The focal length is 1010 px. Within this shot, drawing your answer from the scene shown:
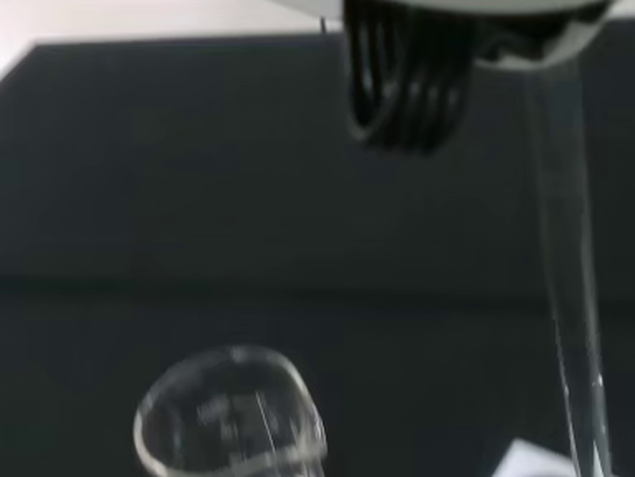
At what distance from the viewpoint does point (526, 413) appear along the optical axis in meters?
0.493

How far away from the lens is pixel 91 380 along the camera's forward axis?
56.9 cm

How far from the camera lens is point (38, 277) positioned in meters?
0.656

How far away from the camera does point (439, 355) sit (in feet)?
1.753

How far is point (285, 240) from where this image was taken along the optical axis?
2.095ft

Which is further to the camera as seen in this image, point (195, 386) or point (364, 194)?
point (364, 194)

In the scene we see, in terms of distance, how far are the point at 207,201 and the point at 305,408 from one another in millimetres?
320

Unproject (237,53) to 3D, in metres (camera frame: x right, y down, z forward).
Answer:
(-0.069, -0.159, 0.864)

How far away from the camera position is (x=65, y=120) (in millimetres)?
825

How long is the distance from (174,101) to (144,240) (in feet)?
0.613

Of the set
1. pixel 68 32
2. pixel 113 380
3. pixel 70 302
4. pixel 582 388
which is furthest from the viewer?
pixel 68 32

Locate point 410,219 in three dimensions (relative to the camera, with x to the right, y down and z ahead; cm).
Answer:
(5.9, -1.2, 63.1)

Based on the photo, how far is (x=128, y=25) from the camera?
2.723m

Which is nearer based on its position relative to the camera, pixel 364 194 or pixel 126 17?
pixel 364 194

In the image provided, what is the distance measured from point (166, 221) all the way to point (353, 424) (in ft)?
0.768

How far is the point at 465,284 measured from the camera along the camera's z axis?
22.62 inches

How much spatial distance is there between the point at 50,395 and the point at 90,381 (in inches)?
0.87

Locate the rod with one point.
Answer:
[568,285]
